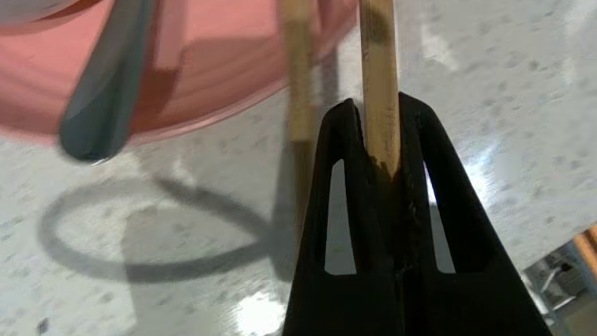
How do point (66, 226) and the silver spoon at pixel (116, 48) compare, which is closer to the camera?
the silver spoon at pixel (116, 48)
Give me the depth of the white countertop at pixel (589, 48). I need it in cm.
around 16.2 cm
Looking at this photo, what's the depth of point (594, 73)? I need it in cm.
around 16.2 cm
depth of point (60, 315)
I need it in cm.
around 18.4 cm
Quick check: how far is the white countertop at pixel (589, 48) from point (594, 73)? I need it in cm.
around 0.8 cm
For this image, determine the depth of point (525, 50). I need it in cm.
around 16.4 cm
